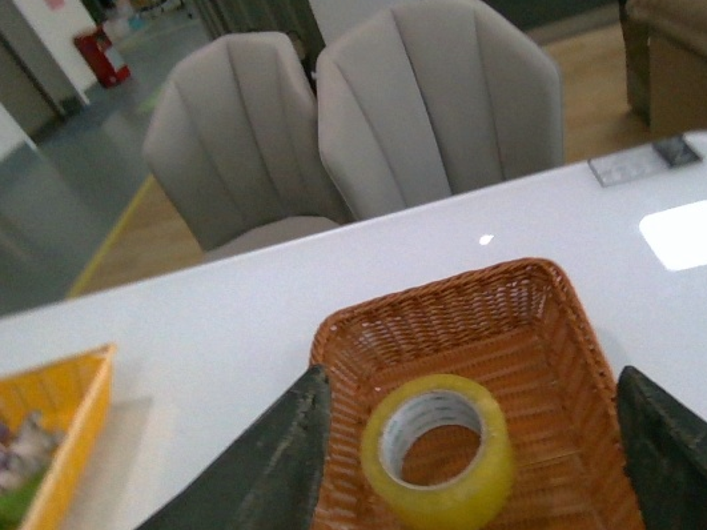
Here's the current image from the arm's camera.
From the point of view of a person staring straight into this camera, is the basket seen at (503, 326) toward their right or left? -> left
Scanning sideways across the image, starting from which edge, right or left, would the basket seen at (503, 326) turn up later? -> left
